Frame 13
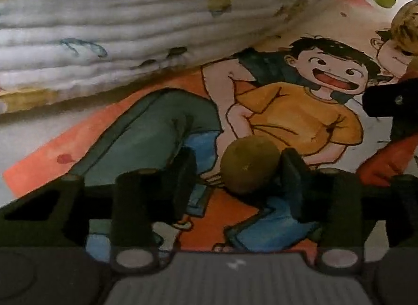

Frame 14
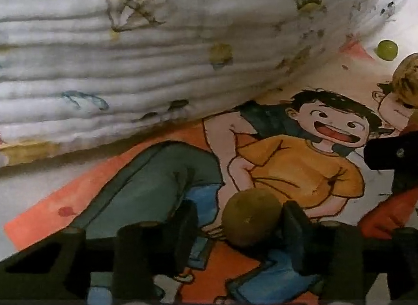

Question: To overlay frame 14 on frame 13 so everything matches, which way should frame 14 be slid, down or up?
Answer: up

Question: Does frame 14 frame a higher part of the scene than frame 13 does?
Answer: yes

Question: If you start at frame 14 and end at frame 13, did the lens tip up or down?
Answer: down

